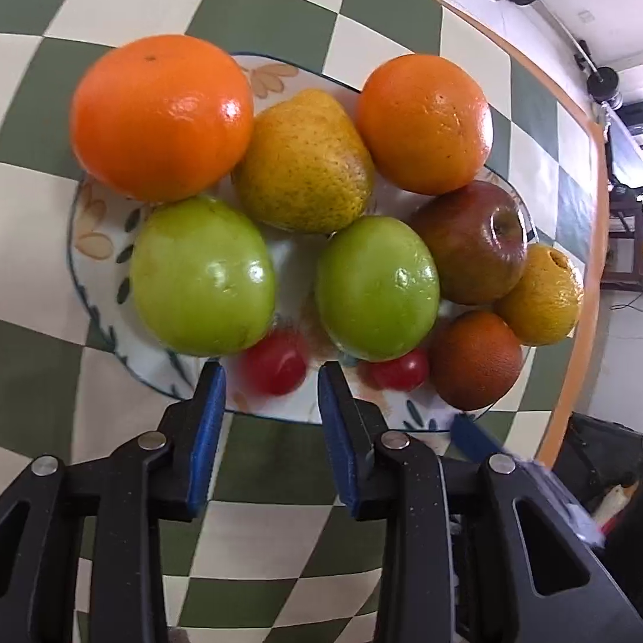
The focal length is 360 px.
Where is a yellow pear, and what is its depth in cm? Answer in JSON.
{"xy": [304, 162], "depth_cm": 11.7}
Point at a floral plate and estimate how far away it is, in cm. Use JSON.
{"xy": [95, 237], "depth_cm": 13.2}
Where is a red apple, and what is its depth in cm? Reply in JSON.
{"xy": [472, 241], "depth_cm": 13.9}
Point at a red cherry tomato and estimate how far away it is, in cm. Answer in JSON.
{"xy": [274, 363], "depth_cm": 14.4}
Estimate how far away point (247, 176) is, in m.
0.12
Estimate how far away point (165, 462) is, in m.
0.07
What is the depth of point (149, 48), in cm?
9.0
